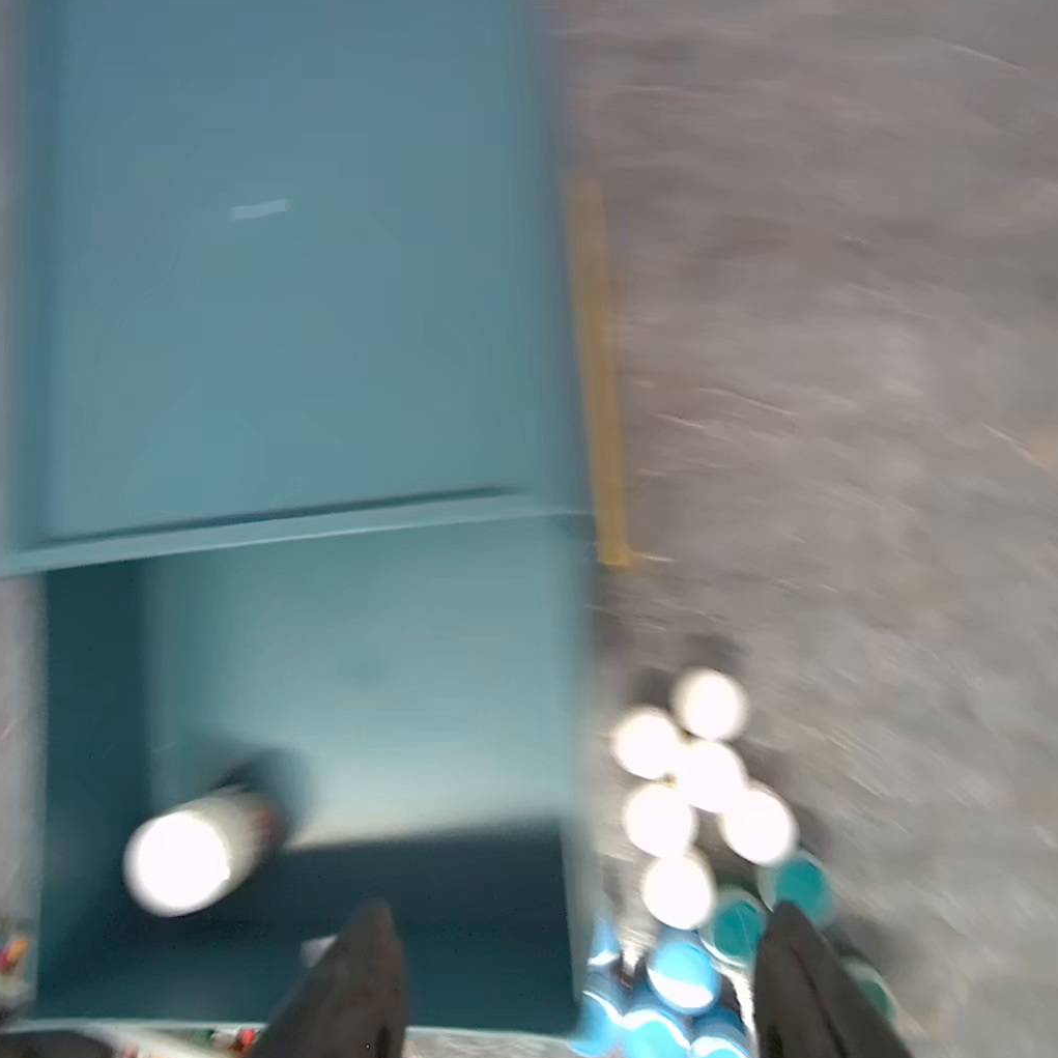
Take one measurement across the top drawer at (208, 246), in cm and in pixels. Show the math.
Actual span ≈ 18.2 cm
Edges: (13, 263), (558, 216)
Apparent span = √((558 - 13)² + (263 - 216)²) = 547 px
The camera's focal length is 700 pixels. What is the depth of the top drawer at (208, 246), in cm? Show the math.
Depth = focal length · actual span / apparent span = 700 · 18.2 / 547 = 23.3 cm
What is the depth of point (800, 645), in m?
0.402
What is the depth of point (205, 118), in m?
0.227
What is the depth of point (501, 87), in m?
0.215
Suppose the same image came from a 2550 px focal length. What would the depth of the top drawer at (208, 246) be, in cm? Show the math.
Depth = focal length · actual span / apparent span = 2550 · 18.2 / 547 = 84.8 cm
